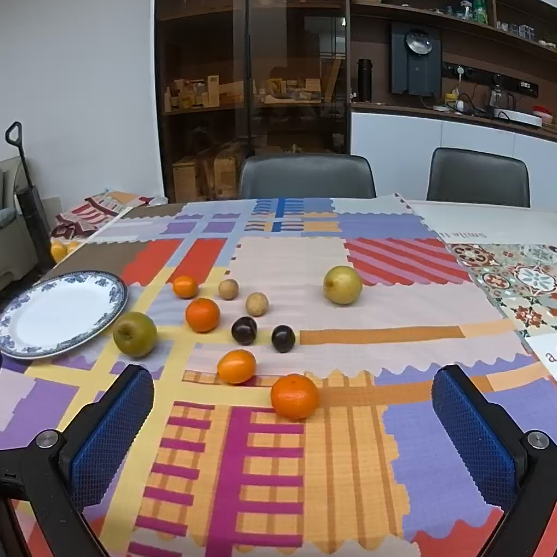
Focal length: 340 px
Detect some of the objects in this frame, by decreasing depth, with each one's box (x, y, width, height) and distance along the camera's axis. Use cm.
black chair: [427, 147, 103, 61], 96.4 cm
black chair: [239, 154, 137, 45], 88.8 cm
green apple: [323, 266, 40, 39], 39.8 cm
orange tangerine: [185, 298, 35, 35], 36.0 cm
green apple: [113, 311, 45, 47], 31.2 cm
orange tangerine: [271, 374, 48, 46], 25.5 cm

